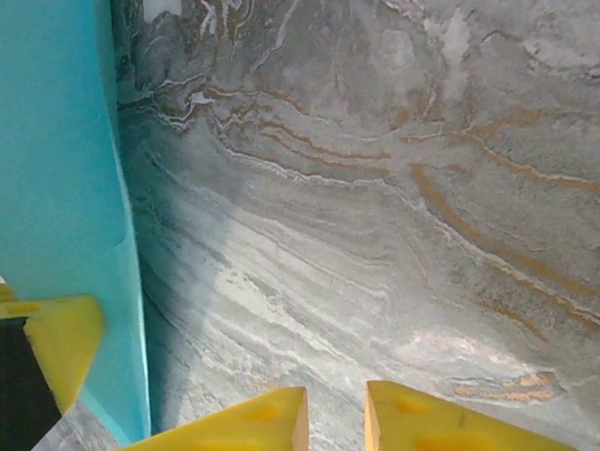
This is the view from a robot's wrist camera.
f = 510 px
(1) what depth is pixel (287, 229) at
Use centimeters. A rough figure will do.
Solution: Approximately 14 cm
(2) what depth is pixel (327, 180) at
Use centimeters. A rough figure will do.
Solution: Approximately 13 cm
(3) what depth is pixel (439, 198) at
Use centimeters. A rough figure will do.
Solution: Approximately 11 cm
